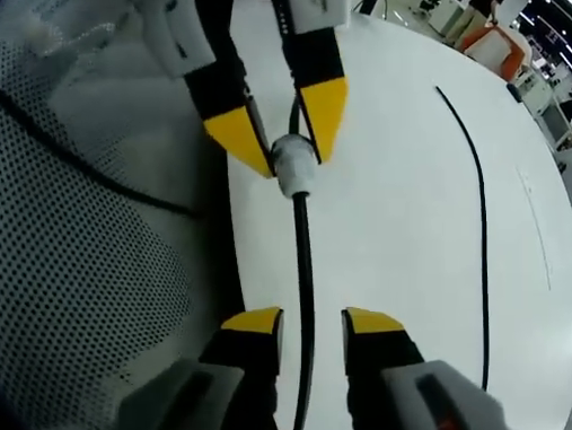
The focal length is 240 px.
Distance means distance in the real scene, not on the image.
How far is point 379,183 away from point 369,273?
0.10m

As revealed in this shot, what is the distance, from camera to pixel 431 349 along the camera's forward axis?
182 mm

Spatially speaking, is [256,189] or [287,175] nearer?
[287,175]

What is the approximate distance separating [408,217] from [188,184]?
220mm

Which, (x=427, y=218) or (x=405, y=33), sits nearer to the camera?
(x=427, y=218)

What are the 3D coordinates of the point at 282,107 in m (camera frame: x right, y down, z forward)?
(-0.006, -0.117, 0.244)

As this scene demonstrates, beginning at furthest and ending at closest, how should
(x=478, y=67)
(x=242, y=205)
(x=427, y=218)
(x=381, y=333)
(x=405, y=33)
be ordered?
1. (x=478, y=67)
2. (x=405, y=33)
3. (x=427, y=218)
4. (x=242, y=205)
5. (x=381, y=333)

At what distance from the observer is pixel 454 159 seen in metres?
0.28

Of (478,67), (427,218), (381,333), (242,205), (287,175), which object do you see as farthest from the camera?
(478,67)

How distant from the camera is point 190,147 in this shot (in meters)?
0.21

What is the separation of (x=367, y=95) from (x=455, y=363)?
0.36 m

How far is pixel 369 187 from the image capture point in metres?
0.23

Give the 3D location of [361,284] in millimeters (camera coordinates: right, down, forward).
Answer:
(65, 62, 195)

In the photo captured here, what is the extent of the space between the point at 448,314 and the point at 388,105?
27.8cm

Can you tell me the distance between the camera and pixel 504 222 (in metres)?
0.26

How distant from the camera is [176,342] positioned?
0.16 meters

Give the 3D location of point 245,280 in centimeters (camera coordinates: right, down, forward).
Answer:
(-3.3, 5.1, 18.1)

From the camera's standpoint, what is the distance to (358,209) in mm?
219

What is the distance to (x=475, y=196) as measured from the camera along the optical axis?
0.26 m

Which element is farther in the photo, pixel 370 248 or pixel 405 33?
pixel 405 33

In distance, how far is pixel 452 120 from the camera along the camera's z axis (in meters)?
0.31

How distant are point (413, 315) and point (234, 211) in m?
0.19

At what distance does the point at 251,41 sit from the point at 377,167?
25.9 centimetres
